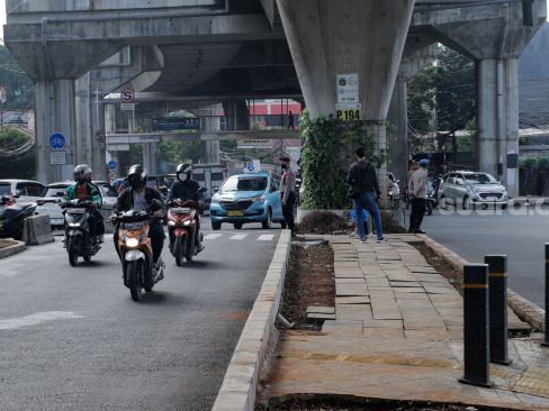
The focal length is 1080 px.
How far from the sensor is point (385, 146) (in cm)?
2467

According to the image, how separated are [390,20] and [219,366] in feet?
53.2

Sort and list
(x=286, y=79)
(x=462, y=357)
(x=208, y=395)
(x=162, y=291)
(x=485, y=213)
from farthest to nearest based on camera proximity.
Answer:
(x=286, y=79), (x=485, y=213), (x=162, y=291), (x=462, y=357), (x=208, y=395)

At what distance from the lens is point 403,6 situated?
2284 cm

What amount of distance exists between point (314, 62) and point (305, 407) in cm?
1746

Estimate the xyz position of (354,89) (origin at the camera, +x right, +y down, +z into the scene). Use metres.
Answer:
(1.75, -2.54, 23.52)

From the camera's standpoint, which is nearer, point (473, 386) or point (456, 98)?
point (473, 386)

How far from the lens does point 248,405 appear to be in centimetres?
556

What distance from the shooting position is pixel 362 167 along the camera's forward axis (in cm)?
1858

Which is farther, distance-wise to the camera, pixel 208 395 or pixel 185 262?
pixel 185 262

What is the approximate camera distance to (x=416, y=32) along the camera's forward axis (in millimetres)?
42153

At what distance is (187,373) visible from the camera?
7.32 m

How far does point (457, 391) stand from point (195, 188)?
8.56 metres

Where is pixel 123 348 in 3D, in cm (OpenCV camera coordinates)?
(-116, 110, 824)

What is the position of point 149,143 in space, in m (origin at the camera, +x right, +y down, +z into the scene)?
(-9.18, -4.57, 78.64)

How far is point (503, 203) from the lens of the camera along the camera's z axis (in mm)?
41312

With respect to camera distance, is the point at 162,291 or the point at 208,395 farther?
the point at 162,291

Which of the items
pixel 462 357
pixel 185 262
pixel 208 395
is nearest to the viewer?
pixel 208 395

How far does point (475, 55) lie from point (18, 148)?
27901 mm

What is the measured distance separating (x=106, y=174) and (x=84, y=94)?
4652 millimetres

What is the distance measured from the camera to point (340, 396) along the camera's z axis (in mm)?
6729

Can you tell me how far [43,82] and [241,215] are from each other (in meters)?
17.7

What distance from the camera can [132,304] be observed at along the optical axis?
10.9 m
